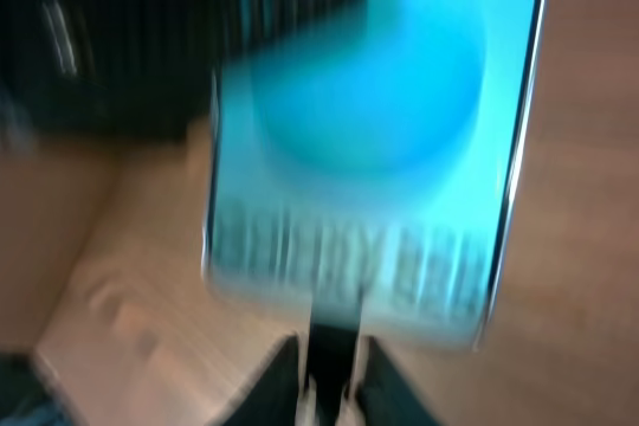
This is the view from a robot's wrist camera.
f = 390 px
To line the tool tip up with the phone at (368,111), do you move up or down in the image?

Up

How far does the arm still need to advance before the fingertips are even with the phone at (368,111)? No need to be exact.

Around 1 cm

